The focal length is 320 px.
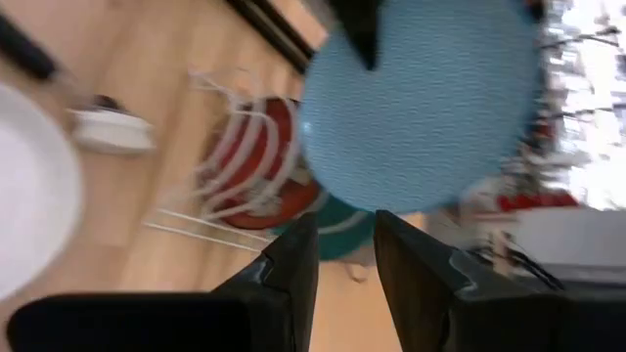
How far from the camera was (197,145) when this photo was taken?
1.654 feet

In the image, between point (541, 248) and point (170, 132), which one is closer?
point (170, 132)

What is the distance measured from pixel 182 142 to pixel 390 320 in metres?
0.863

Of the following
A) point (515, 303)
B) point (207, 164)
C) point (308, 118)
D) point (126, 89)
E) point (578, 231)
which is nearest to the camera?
point (515, 303)

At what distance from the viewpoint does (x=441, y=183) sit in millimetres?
256

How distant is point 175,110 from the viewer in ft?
1.581

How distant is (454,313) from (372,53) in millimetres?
285

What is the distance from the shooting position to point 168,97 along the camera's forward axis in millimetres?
475

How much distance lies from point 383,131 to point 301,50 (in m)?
0.514

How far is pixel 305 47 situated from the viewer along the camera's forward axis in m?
0.744

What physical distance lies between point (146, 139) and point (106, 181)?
0.231ft

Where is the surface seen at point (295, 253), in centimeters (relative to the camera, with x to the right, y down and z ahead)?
(-0.3, 1.8, 7.3)

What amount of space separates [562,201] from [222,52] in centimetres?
447.3

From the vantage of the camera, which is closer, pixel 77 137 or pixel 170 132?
pixel 77 137

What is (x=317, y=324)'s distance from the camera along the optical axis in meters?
0.690

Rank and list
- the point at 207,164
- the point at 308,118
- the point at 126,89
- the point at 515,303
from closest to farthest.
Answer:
the point at 515,303, the point at 308,118, the point at 126,89, the point at 207,164

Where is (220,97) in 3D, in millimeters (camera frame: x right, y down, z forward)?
(-158, -139, 555)

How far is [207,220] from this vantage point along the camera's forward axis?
19.79 inches

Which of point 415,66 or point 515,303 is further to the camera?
point 415,66

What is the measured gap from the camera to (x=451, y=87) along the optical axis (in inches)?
10.41

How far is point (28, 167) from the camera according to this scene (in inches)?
12.55

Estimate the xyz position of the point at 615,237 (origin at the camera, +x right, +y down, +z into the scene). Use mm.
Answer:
(3362, 664, 3487)

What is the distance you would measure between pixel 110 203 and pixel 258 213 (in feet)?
0.616
